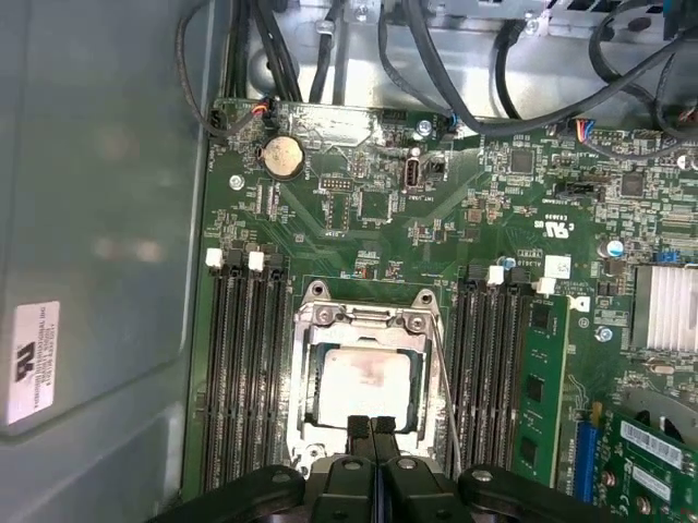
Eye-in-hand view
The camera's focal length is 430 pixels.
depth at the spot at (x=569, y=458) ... 0.221 m
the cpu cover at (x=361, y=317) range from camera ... 0.216 m
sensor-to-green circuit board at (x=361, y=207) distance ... 0.223 m
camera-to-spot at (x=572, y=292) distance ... 0.221 m
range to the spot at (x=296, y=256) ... 0.223 m
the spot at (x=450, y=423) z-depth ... 0.220 m
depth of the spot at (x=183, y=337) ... 0.216 m
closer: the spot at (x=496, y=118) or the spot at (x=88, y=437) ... The spot at (x=88, y=437)
